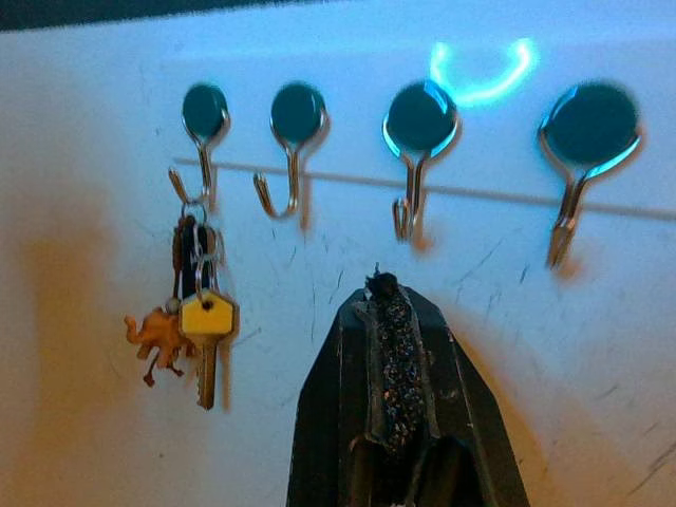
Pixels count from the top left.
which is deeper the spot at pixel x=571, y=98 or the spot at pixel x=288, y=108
The spot at pixel x=288, y=108, by depth.
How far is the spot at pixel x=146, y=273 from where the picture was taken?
18.7 cm or so.
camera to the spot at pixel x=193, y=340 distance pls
Looks like 16.2 cm.
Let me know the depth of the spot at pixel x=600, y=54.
About 10.1 cm.
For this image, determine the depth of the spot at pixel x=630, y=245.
Roughly 10.2 cm from the viewpoint.
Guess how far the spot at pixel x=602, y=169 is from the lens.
The spot at pixel x=602, y=169 sits about 10.3 cm away.
